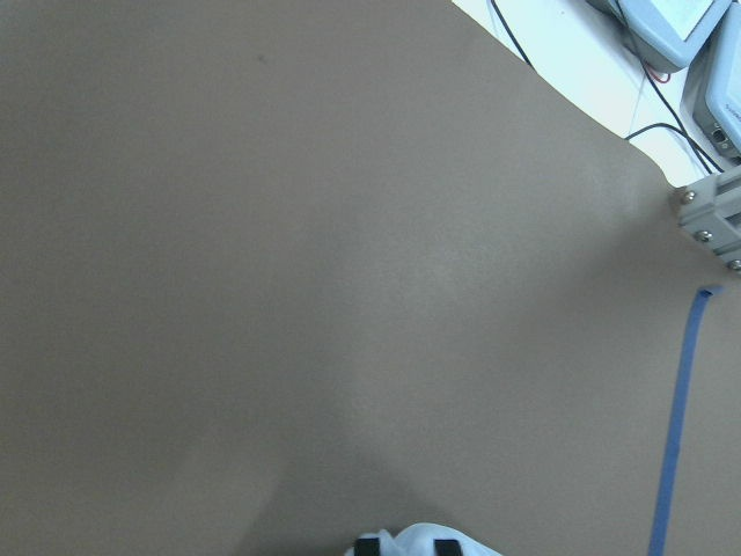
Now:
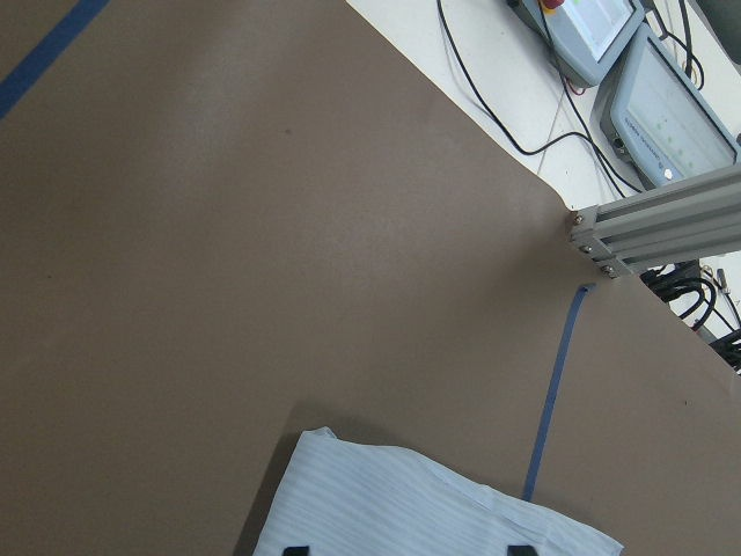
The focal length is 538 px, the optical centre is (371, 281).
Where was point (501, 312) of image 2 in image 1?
[588, 321]
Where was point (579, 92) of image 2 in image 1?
[664, 79]
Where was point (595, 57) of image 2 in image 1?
[681, 35]
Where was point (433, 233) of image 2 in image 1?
[480, 207]
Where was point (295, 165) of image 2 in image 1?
[273, 104]
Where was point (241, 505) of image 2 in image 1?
out of view
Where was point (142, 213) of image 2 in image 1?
[27, 152]
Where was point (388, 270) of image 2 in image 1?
[413, 254]
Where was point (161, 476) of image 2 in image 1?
out of view
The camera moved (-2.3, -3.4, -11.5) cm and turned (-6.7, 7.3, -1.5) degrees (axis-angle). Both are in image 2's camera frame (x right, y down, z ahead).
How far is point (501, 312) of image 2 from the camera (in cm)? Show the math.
Same point in image 1: (588, 321)
Lens distortion: small
With the camera's turn undone = (588, 321) rotated by (6.7, -7.3, 1.5) degrees = (511, 262)
Parallax in y = 262 - 312 = -50 px
Pixels from centre = 262 - 281 = -19 px
Depth = (focal length × move down - pixels from centre × move ahead) / parallax = (538 × (-3.4) - (-19) × (-11.5)) / (-50) = (-1829.2 - 218.5) / (-50) = -2047.7 / (-50) = 41.0 cm
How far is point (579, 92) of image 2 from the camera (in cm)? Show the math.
Same point in image 1: (664, 79)
Lens distortion: small
With the camera's turn undone = (664, 79) rotated by (6.7, -7.3, 1.5) degrees = (598, 25)
Parallax in y = 25 - 92 = -67 px
Pixels from centre = 25 - 281 = -256 px
Depth = (focal length × move down - pixels from centre × move ahead) / parallax = (538 × (-3.4) - (-256) × (-11.5)) / (-67) = (-1829.2 - 2944) / (-67) = -4773.2 / (-67) = 71.2 cm
